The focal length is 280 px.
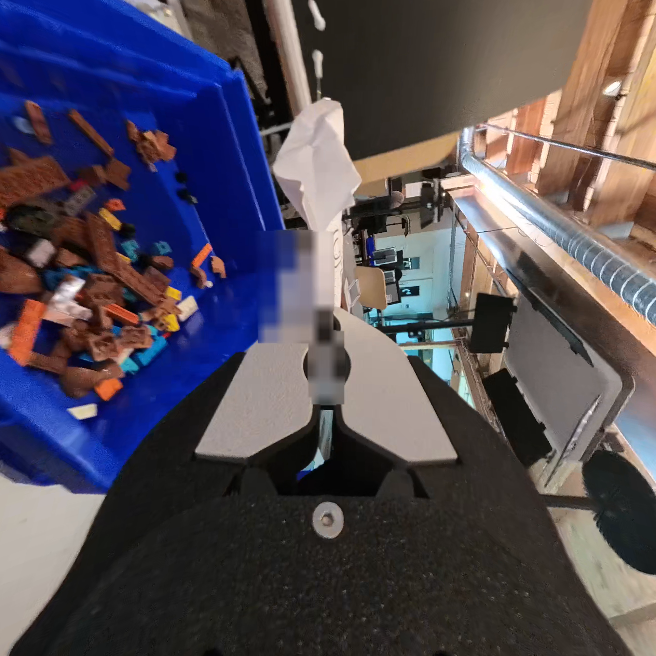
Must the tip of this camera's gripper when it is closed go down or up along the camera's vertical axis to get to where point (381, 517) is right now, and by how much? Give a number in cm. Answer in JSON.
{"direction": "down", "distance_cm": 4.3}

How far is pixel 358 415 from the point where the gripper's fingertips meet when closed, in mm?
77

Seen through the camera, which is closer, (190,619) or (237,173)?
(190,619)

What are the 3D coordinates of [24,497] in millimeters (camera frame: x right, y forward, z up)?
(-210, 191, -117)

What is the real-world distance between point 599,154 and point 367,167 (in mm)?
3313

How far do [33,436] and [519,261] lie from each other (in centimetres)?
446.3

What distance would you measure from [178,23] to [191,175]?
0.244m

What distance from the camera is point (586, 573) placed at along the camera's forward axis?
3.795 meters

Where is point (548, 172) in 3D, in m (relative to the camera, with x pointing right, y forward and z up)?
(2.923, 3.642, 2.055)

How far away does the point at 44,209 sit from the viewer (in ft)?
0.559

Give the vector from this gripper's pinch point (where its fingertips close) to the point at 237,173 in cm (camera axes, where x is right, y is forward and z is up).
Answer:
(-10.2, 16.9, 16.7)

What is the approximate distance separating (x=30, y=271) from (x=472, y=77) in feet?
1.758

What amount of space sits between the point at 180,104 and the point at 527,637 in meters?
0.401

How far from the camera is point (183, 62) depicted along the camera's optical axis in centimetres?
19.7

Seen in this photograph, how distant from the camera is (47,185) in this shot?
0.566ft

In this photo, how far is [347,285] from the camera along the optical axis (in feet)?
6.539

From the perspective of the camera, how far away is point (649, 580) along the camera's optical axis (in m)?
2.800

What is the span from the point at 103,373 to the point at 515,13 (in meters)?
0.613

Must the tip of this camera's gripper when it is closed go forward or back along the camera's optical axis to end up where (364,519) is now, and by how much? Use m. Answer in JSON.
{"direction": "back", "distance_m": 0.094}

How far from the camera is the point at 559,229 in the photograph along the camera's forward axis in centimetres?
267.4

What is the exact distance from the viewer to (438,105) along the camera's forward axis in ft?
1.284

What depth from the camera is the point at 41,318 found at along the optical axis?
170mm

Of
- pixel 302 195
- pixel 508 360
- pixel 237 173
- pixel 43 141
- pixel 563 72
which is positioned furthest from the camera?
pixel 508 360

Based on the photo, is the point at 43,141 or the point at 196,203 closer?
the point at 43,141

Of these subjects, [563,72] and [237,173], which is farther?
[563,72]

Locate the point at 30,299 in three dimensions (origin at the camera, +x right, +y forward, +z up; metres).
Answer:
(-0.178, 0.165, 0.017)

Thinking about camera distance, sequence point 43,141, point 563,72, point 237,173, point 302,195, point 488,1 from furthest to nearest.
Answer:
point 563,72
point 488,1
point 237,173
point 43,141
point 302,195
